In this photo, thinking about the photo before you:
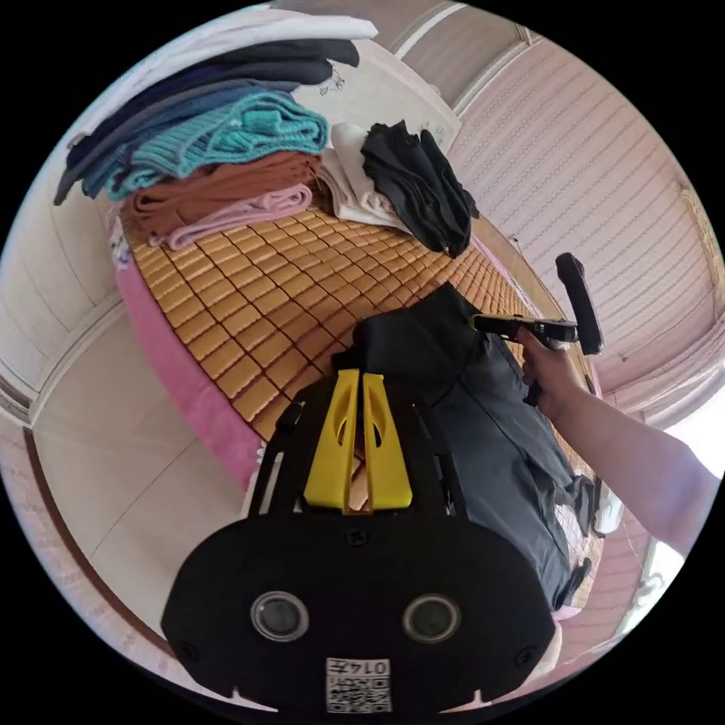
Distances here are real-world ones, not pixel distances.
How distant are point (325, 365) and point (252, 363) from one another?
7.5cm

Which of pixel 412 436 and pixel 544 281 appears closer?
pixel 412 436

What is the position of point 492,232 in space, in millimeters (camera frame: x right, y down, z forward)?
(817, -891, 1068)

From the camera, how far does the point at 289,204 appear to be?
0.285 meters

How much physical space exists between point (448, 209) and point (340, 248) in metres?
0.258

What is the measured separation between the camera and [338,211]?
0.327 m

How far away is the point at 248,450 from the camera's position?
0.172 metres

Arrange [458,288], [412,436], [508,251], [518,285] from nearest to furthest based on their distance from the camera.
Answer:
1. [412,436]
2. [458,288]
3. [518,285]
4. [508,251]

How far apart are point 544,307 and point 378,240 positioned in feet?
3.553

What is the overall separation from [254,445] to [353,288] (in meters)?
0.232

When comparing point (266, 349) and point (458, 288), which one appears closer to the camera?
point (266, 349)

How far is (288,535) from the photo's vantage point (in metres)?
0.045

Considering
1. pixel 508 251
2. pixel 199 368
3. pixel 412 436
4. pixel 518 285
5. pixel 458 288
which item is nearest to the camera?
pixel 412 436

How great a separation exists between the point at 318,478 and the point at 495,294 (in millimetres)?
680

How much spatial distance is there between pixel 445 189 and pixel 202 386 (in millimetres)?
512

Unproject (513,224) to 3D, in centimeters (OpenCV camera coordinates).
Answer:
(112.5, -110.7, 116.6)

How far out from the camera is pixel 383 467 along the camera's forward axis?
0.071 meters

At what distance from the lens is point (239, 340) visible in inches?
7.55

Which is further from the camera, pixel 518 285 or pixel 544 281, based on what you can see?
pixel 544 281

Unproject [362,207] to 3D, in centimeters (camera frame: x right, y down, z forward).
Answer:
(-0.7, -28.4, 31.0)

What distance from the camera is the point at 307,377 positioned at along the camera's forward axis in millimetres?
210

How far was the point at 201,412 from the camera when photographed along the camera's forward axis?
0.556 ft

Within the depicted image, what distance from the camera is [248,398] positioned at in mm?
178
